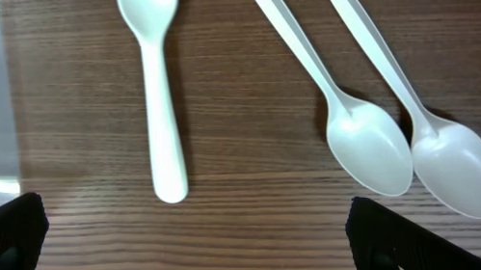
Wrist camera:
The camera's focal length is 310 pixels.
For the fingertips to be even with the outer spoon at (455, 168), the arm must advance 6.8cm.
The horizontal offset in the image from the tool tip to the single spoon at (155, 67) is 2.3cm left.
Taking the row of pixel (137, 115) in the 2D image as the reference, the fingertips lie below it.
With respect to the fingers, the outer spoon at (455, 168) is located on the right.
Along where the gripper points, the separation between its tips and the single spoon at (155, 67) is 9.4cm.
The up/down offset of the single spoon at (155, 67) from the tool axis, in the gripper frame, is 1.2cm up.
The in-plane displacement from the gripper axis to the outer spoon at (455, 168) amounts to 14.3cm right and 3.6cm down.
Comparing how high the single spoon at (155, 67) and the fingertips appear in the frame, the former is higher.
